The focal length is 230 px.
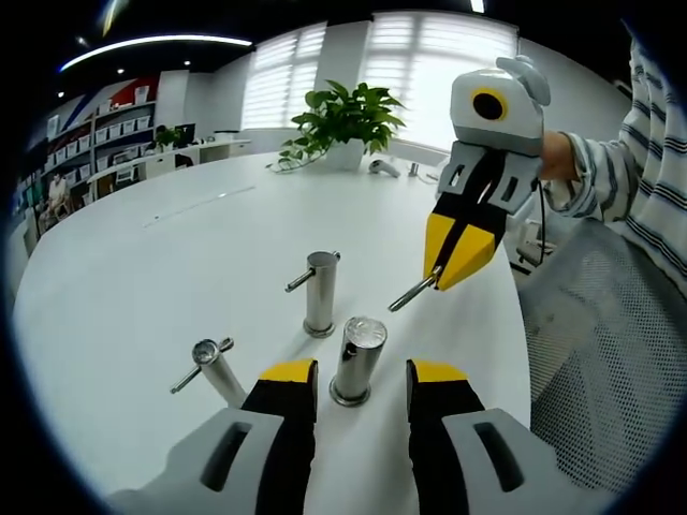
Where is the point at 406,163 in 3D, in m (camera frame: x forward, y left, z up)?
(1.447, -0.333, 0.680)

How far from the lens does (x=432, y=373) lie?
87 millimetres

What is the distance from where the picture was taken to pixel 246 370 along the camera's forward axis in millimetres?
130

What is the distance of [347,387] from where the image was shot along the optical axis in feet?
0.380

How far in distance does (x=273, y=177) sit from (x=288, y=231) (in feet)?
1.211

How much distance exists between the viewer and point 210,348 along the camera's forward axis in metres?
0.075

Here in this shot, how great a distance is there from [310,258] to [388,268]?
14.0 centimetres

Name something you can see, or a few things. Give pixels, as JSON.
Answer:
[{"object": "mesh chair", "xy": [601, 354]}, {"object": "cotter pin", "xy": [413, 292]}]

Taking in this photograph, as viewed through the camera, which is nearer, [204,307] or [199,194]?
[204,307]

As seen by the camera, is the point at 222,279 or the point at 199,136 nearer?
the point at 222,279

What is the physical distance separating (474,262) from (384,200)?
418 mm

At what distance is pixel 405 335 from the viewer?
0.183 meters

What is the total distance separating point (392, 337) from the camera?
0.587ft

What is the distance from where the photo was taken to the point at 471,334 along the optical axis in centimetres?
19.0

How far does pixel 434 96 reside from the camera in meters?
1.786

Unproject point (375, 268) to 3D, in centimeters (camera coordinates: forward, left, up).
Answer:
(26.2, -2.0, -0.8)

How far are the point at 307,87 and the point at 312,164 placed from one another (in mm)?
2604

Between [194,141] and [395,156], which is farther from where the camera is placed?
[194,141]
